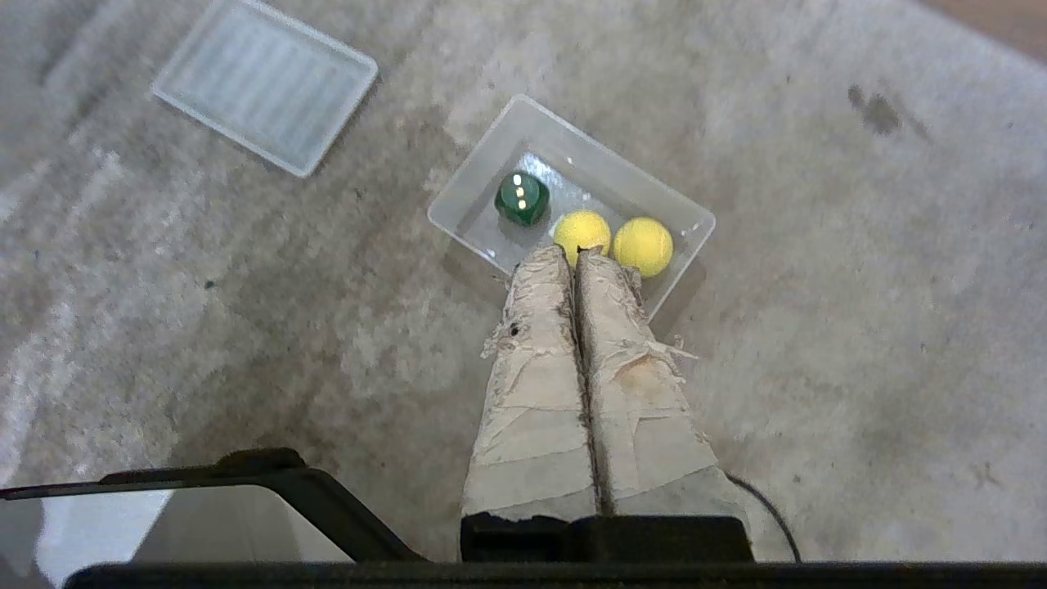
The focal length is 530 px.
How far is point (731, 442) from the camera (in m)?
0.588
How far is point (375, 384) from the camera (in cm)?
63.5
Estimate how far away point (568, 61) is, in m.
0.683
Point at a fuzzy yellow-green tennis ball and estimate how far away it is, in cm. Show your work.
Location: (641, 238)
Opposite edges: (618, 230), (669, 260)
Apparent span = sqrt((669 - 618)^2 + (260 - 230)^2) = 59 px
True span: about 6.4 cm
Distance = focal length * true span / apparent span = 530 * 6.4 / 59 = 57.5 cm
